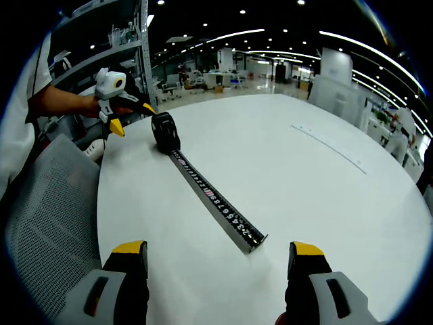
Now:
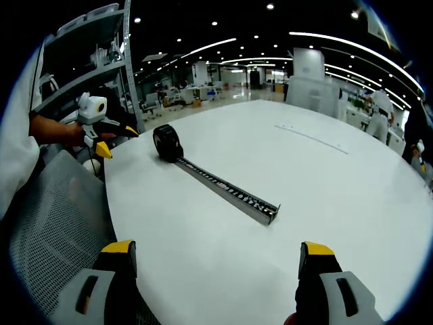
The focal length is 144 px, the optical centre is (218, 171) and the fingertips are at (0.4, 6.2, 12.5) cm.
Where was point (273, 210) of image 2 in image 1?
[258, 238]
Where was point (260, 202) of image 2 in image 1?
[245, 224]
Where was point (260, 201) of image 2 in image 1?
[246, 223]
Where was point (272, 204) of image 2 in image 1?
[259, 231]
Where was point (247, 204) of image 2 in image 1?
[230, 224]
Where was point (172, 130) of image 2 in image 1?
[169, 119]
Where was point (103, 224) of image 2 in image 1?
[91, 210]
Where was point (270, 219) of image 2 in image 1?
[251, 248]
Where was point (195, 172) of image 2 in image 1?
[185, 171]
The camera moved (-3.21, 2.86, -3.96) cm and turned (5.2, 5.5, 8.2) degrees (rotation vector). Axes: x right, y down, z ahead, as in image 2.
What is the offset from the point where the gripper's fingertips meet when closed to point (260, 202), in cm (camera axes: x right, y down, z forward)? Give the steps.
Same point in image 1: (245, 224)
Lens distortion: small
Corrected for the turn = (245, 224) rotated by (-5.2, -5.5, -8.2) degrees = (240, 235)
Shift in y = 235 - 202 = 33 px
Pixels from centre = 235 - 171 = 64 px
Depth = (focal length * move down - pixels from centre * move ahead) / shift = (144 * 2.86 - 64 * (-3.96)) / 33 = (411.84 - (-253.44)) / 33 = 665.28 / 33 = 20.2 cm
Right of the camera ≈ 6.1 cm
Down from the camera ≈ 4.6 cm
From the fingertips = (right, down, depth) - fingertips = (6.1, 4.6, 20.2) - (0.4, 6.2, 12.5) = (5.7, -1.6, 7.7) cm
Between the fingers? no
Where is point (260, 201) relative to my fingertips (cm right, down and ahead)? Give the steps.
Same point in image 1: (246, 223)
Lens distortion: small
Corrected for the turn = (246, 223) rotated by (-5.2, -5.5, -8.2) degrees = (241, 234)
Shift in y = 234 - 201 = 33 px
Pixels from centre = 234 - 171 = 63 px
Depth = (focal length * move down - pixels from centre * move ahead) / shift = (144 * 2.86 - 63 * (-3.96)) / 33 = (411.84 - (-249.48)) / 33 = 661.32 / 33 = 20.0 cm
Right of the camera ≈ 6.0 cm
Down from the camera ≈ 4.3 cm
From the fingertips = (right, down, depth) - fingertips = (6.0, 4.3, 20.0) - (0.4, 6.2, 12.5) = (5.6, -1.9, 7.5) cm
Between the fingers? no
